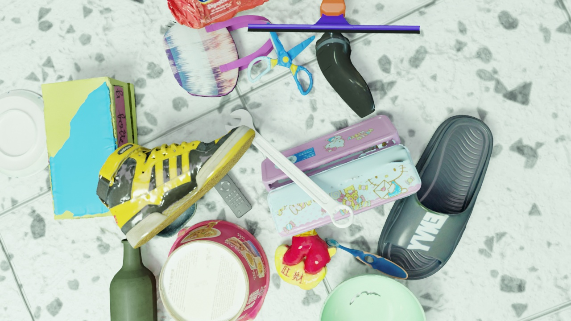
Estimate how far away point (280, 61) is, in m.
0.632
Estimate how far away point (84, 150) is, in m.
0.625
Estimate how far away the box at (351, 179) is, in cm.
59.8
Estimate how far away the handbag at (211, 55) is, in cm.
65.0
